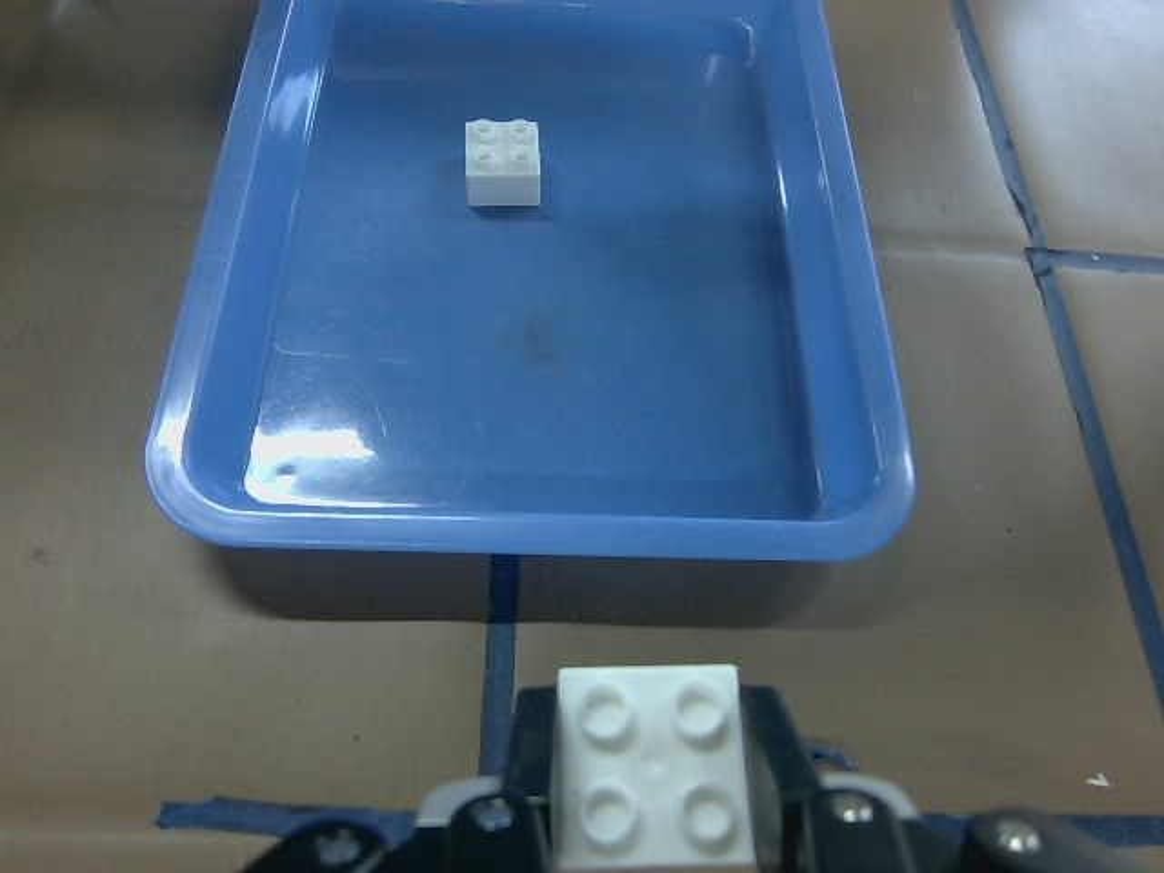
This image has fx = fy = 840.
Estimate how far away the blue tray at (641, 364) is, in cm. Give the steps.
Physical size ≈ 26.1 cm
Edges: (190, 280), (875, 280)
Size in pixels = 875 - 190 = 685 px
Distance = focal length · physical size / size in pixels = 840 · 26.1 / 685 = 32.0 cm
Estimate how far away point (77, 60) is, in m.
0.401
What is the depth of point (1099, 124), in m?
0.432
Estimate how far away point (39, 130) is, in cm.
38.0
